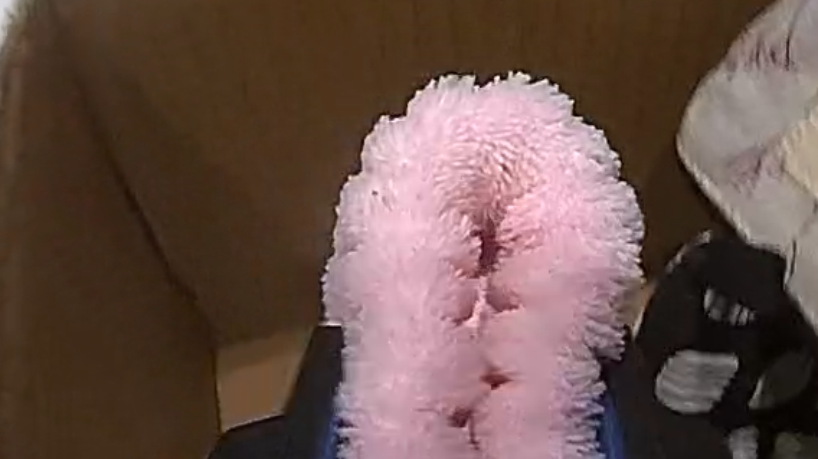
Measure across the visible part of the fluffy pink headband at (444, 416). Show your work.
Real size ≈ 2.8 cm
Opposite edges: (337, 412), (597, 424)
Apparent size = √((597 - 337)² + (424 - 412)²) = 260 px
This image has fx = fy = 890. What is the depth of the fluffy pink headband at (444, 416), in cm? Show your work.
Depth = focal length × real size / apparent size = 890 × 2.8 / 260 = 9.6 cm
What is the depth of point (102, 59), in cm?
16.5
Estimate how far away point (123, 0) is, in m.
0.157
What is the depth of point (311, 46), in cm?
17.6
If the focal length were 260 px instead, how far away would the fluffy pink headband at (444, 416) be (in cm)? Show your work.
Depth = focal length × real size / apparent size = 260 × 2.8 / 260 = 2.8 cm
